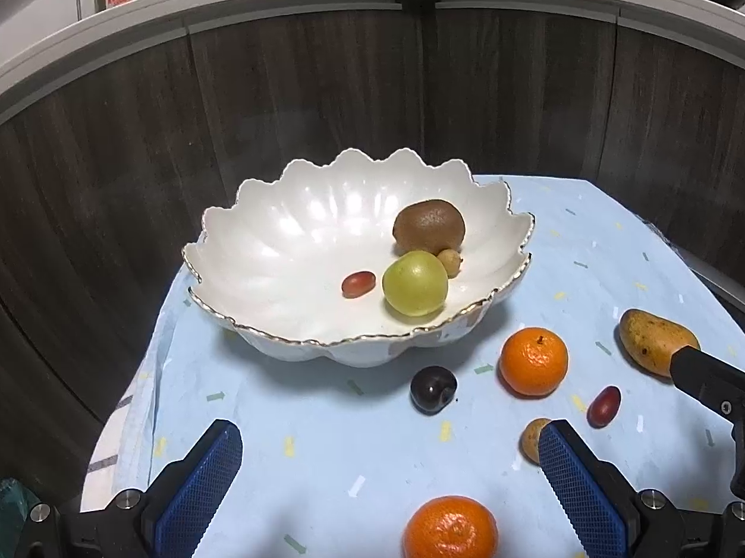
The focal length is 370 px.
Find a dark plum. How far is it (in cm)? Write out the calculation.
Pixel: (433, 389)
Endpoints: (414, 407), (450, 370)
Size in the image = √((450 - 414)² + (407 - 370)²) = 52 px
Actual size ≈ 3.2 cm
Distance from the camera = focal length · actual size / size in the image = 370 · 3.2 / 52 = 22.8 cm
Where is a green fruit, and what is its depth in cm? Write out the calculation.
Pixel: (414, 282)
Endpoints: (382, 288), (448, 280)
Size in the image = √((448 - 382)² + (288 - 280)²) = 66 px
Actual size ≈ 4.8 cm
Distance from the camera = focal length · actual size / size in the image = 370 · 4.8 / 66 = 26.9 cm
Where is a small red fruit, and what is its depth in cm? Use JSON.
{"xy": [359, 284], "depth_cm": 29.4}
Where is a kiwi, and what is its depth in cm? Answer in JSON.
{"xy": [428, 226], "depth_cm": 30.0}
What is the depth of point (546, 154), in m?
0.535
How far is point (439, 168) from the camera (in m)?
0.361
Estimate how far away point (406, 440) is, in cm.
21.4
